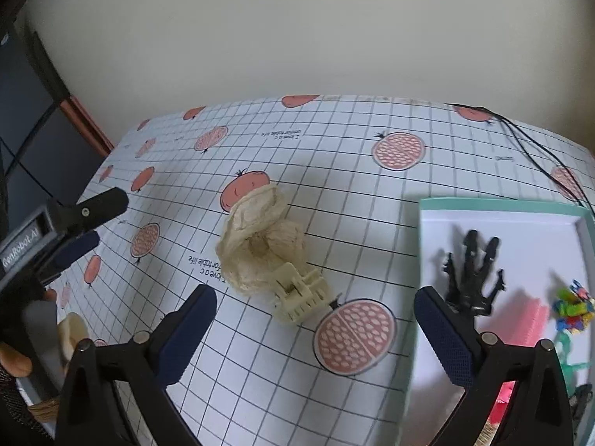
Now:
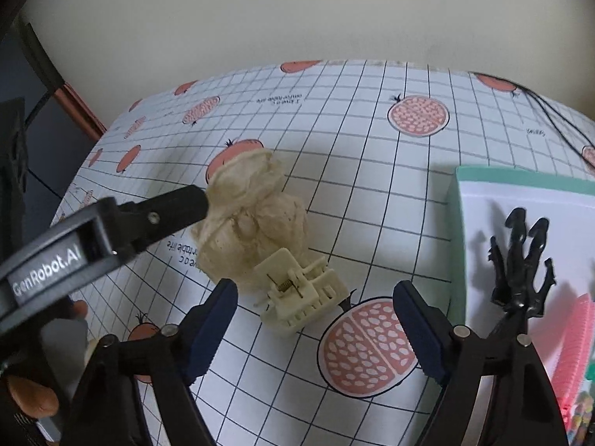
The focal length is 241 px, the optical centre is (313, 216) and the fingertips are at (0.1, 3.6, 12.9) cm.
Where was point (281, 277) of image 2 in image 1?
[287, 283]
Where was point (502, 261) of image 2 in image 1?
[454, 272]
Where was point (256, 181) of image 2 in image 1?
[266, 212]
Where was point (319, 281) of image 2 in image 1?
[313, 286]
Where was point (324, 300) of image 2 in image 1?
[317, 301]
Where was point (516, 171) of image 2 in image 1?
[478, 198]
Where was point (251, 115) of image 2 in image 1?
[257, 148]
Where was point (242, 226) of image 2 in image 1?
[255, 246]
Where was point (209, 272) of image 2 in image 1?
[229, 281]
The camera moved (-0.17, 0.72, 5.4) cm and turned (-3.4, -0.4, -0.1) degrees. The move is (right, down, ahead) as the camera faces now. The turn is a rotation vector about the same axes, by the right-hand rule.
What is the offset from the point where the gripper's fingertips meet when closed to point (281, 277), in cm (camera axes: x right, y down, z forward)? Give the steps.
Same point in image 1: (287, 283)
Lens distortion: too large to triangulate
Depth: about 12.1 cm
Right of the camera = (x - centre x) * depth / focal length = (281 - 313) * 12.1 / 241 = -1.6 cm
Down from the camera = (y - centre y) * depth / focal length = (277 - 216) * 12.1 / 241 = 3.1 cm
Offset = (right, down, depth) - fingertips = (-1.6, 3.1, 12.1) - (0.1, 3.6, 12.9) = (-1.7, -0.5, -0.8) cm
Between the fingers? yes
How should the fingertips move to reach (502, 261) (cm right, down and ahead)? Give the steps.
Same point in image 1: (454, 272)
Lens distortion: too large to triangulate
Depth: about 11.0 cm
Right of the camera: about 11.4 cm
Down from the camera: about 2.7 cm
Offset = (right, down, depth) - fingertips = (11.4, 2.7, 11.0) - (0.1, 3.6, 12.9) = (11.3, -0.9, -1.9) cm
Between the fingers? no
